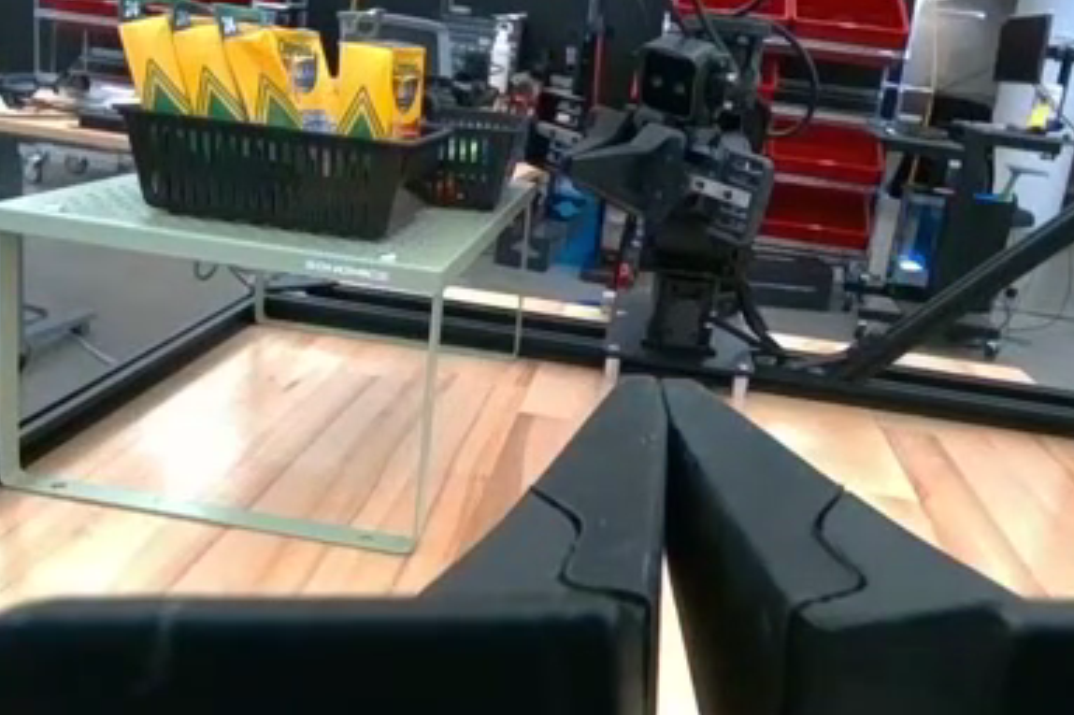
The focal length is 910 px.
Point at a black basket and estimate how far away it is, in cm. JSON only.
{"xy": [287, 178], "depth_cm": 46.0}
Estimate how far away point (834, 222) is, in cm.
391.8
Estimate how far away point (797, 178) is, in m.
3.902
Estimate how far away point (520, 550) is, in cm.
6.6
